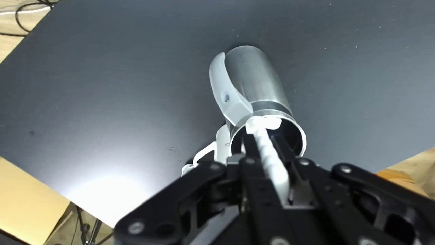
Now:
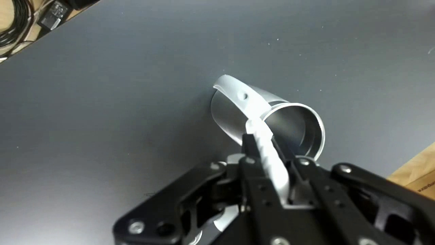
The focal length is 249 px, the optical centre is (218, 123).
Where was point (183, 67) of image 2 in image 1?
[187, 30]
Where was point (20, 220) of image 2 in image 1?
[71, 162]
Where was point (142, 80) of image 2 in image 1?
[148, 46]
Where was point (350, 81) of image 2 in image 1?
[401, 33]
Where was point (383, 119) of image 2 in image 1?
out of view
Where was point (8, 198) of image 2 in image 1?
[58, 145]
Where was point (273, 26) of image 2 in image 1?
out of view
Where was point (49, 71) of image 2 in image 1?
[63, 42]
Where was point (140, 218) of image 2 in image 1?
on the gripper
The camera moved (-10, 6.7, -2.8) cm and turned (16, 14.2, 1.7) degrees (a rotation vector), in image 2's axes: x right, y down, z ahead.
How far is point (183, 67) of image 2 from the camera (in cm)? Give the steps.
Match in image 1: (187, 30)
Lens distortion: small
Without the rotation = (187, 30) rotated by (-16, -14.2, -1.7) degrees = (123, 102)
Disparity in x = 123 − 183 = -60 px
Pixels from centre = 123 − 218 = -95 px
Depth = (focal length × move right − pixels from centre × move ahead) / disparity = (249 × (-10) − (-95) × (-2.8)) / (-60) = (-2490 − 266) / (-60) = -2756 / (-60) = 45.9 cm
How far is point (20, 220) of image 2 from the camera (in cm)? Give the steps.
Match in image 1: (71, 162)
Lens distortion: small
Without the rotation = (71, 162) rotated by (-16, -14.2, -1.7) degrees = (-50, 265)
Disparity in x = -50 − 20 = -70 px
Pixels from centre = -50 − 218 = -268 px
Depth = (focal length × move right − pixels from centre × move ahead) / disparity = (249 × (-10) − (-268) × (-2.8)) / (-70) = (-2490 − 750.4) / (-70) = -3240.4 / (-70) = 46.3 cm
